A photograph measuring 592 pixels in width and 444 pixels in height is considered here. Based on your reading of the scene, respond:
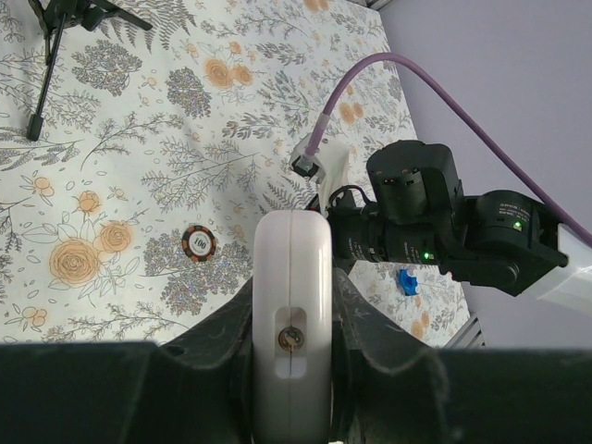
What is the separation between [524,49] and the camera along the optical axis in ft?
2.376

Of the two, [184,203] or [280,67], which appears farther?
[280,67]

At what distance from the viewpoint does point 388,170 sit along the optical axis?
323 mm

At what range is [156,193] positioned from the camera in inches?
16.23

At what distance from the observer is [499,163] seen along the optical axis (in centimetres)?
79.1

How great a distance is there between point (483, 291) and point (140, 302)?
2.465 ft

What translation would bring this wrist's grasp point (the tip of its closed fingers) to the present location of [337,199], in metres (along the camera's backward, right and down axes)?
(-0.267, 0.040, -0.044)

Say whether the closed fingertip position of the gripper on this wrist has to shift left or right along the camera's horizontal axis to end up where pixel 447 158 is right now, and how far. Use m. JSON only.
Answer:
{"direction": "right", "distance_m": 0.120}

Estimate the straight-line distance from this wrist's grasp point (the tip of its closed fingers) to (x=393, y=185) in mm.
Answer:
198

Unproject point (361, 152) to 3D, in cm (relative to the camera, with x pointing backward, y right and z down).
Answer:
(-69.8, 11.5, -12.3)

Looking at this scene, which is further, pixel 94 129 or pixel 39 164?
pixel 94 129

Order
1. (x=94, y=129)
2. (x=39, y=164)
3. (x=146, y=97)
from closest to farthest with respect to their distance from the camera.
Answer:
(x=39, y=164), (x=94, y=129), (x=146, y=97)

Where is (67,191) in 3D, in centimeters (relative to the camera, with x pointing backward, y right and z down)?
(-35.4, -20.1, -2.6)

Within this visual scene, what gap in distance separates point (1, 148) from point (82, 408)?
377mm

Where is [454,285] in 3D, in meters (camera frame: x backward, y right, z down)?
(-0.844, 0.342, 0.137)

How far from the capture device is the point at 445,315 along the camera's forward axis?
2.586 ft

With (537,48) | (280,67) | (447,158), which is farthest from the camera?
(537,48)

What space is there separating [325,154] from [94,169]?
21.6cm

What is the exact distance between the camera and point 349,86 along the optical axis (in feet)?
2.356

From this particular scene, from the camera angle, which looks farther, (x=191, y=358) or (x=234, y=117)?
(x=234, y=117)

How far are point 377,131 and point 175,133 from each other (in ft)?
1.416

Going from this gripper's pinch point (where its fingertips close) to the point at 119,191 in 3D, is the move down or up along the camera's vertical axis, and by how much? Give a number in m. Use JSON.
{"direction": "up", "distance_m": 0.049}

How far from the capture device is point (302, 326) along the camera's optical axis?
81 mm

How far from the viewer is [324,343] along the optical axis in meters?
0.081

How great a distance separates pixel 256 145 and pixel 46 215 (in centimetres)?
26.3

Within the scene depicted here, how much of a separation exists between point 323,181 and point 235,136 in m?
0.171

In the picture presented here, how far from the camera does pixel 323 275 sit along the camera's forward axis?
8.2 cm
